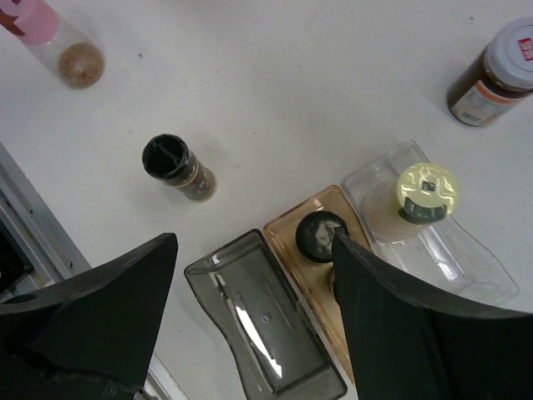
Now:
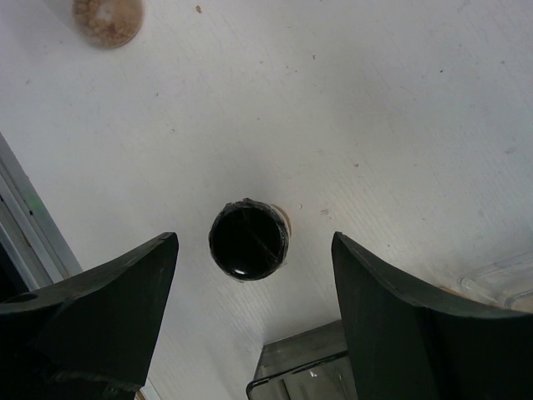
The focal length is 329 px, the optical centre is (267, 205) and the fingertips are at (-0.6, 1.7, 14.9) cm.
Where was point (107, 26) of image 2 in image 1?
[80, 73]
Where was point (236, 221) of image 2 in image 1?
[156, 145]
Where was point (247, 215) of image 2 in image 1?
[162, 141]
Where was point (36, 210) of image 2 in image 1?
[38, 210]
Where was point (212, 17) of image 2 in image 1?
[150, 59]
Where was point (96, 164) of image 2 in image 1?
[78, 164]
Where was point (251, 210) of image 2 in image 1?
[163, 137]
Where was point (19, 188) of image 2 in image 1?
[23, 193]
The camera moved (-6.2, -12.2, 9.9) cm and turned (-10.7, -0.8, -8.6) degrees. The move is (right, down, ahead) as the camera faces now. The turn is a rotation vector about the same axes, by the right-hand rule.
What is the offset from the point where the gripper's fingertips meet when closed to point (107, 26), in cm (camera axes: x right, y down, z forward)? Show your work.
Match in image 1: (80, 73)
Lens distortion: small
Corrected for the turn = (80, 73) rotated by (10.7, 0.8, 8.6) degrees = (95, -34)
Shift in y = -34 - 26 = -60 px
Pixels from centre = -34 - 205 = -239 px
Depth = (focal length * move down - pixels from centre * move ahead) / shift = (329 * (-12.2) - (-239) * 9.9) / (-60) = (-4013.8 - (-2366.1)) / (-60) = -1647.7 / (-60) = 27.5 cm
Right of the camera: about -13.6 cm
Down from the camera: about -15.2 cm
From the fingertips = (right, down, depth) - fingertips = (-13.6, -15.2, 27.5) - (-0.6, 1.7, 14.9) = (-13.0, -16.9, 12.6) cm
Between the fingers? no
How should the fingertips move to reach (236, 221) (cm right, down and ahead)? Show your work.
Match in image 1: (156, 145)
Lens distortion: small
Corrected for the turn = (156, 145) rotated by (10.7, 0.8, 8.6) degrees = (170, 62)
Shift in y = 62 - 221 = -159 px
Pixels from centre = 62 - 205 = -143 px
Depth = (focal length * move down - pixels from centre * move ahead) / shift = (329 * (-12.2) - (-143) * 9.9) / (-159) = (-4013.8 - (-1415.7)) / (-159) = -2598.1 / (-159) = 16.3 cm
Right of the camera = (x - centre x) * depth / focal length = (236 - 267) * 16.3 / 329 = -1.5 cm
Down from the camera = (y - centre y) * depth / focal length = (221 - 205) * 16.3 / 329 = 0.8 cm
From the fingertips = (right, down, depth) - fingertips = (-1.5, 0.8, 16.3) - (-0.6, 1.7, 14.9) = (-0.9, -0.9, 1.4) cm
Between the fingers? no
